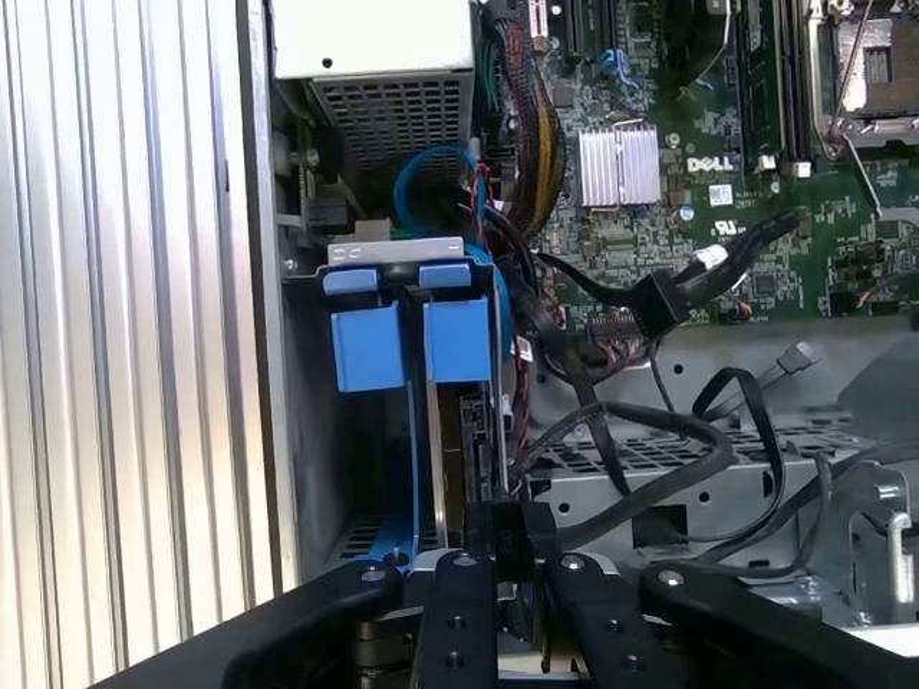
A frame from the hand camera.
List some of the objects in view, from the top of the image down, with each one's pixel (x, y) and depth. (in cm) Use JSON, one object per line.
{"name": "blue cable", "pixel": [608, 59], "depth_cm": 30.5}
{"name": "multicolored wire bundle", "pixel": [539, 132], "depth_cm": 24.0}
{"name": "silver heat sink", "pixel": [619, 165], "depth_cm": 31.2}
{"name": "blue cable", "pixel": [402, 211], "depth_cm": 24.9}
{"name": "black cable", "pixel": [519, 244], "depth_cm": 24.5}
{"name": "green motherboard", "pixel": [839, 249], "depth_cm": 32.3}
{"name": "blue cable", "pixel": [477, 253], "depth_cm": 23.0}
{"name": "black cable", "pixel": [609, 296], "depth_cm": 31.8}
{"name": "black cable", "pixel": [552, 336], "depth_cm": 21.4}
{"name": "black cable", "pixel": [612, 366], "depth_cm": 31.2}
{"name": "black cable", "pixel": [824, 472], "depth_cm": 19.8}
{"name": "black cable", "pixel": [804, 497], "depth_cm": 22.6}

